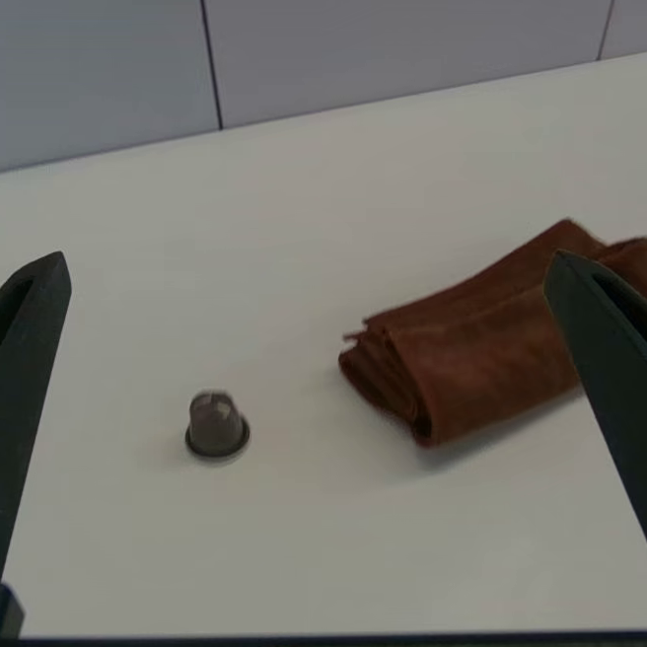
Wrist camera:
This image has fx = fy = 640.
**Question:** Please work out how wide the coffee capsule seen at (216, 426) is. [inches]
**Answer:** about 1.3 in

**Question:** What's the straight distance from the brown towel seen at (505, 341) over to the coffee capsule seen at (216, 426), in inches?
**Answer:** about 6.3 in

